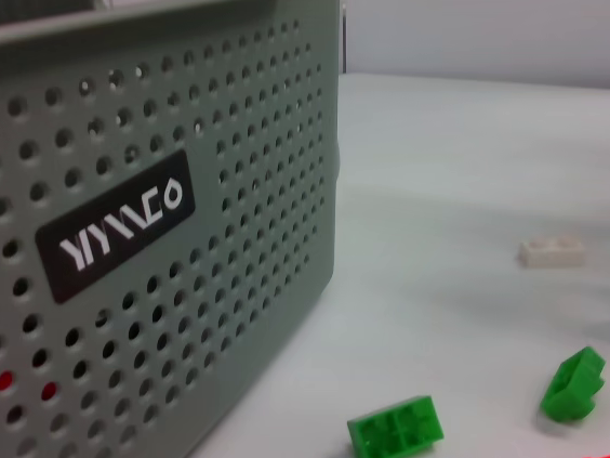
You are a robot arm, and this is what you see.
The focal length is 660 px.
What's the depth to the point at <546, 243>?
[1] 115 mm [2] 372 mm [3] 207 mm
2
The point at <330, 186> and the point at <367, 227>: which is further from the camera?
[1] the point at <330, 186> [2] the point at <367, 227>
2
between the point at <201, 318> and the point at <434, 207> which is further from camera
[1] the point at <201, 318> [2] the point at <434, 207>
2
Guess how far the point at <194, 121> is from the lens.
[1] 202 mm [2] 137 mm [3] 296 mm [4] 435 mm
1
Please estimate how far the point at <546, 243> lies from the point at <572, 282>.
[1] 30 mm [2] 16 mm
1
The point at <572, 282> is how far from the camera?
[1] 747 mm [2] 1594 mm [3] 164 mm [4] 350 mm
4
